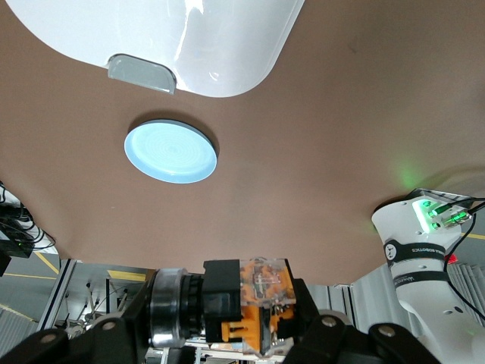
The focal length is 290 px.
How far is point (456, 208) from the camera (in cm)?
70.5
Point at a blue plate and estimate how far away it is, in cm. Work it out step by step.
Position in the image: (170, 152)
Endpoints: (124, 143), (216, 159)
Apparent size = sqrt((216 - 124)^2 + (159 - 143)^2) = 93 px
Physical size ≈ 18.8 cm
Depth = focal length * physical size / apparent size = 290 * 18.8 / 93 = 58.6 cm
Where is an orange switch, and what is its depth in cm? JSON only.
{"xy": [253, 304], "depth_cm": 12.0}
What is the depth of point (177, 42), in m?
0.265
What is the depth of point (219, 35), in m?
0.260
